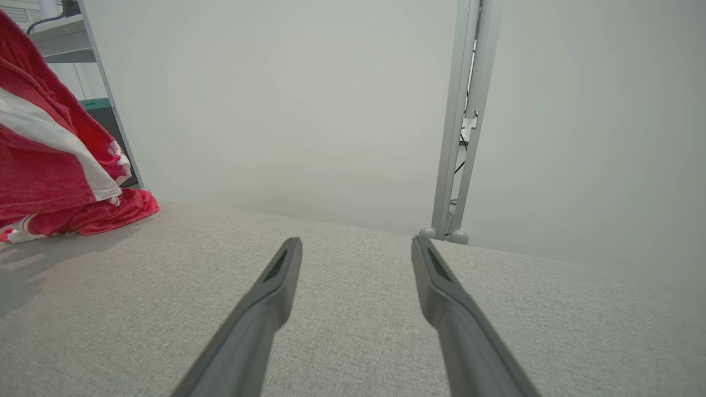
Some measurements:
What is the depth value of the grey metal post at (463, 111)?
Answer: Roughly 52.5 cm.
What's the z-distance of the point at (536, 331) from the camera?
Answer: Roughly 21.3 cm.
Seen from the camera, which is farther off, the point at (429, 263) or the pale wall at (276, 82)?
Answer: The pale wall at (276, 82).
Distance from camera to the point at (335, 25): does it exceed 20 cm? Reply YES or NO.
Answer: YES.
